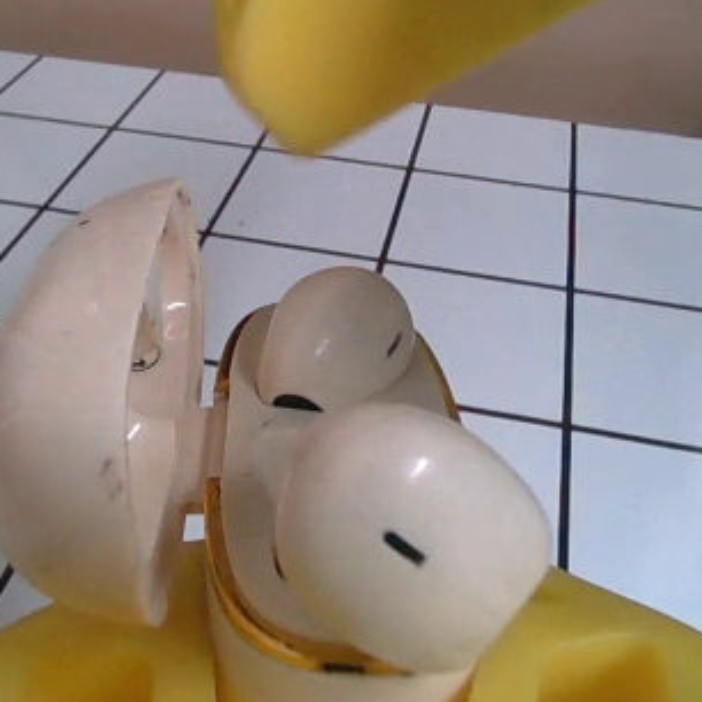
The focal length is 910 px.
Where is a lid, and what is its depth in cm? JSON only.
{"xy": [92, 386], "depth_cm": 6.5}
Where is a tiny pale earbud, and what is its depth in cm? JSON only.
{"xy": [409, 531], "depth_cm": 5.9}
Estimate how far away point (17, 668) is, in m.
0.069
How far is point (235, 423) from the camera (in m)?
0.080
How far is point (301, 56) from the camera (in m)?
0.100
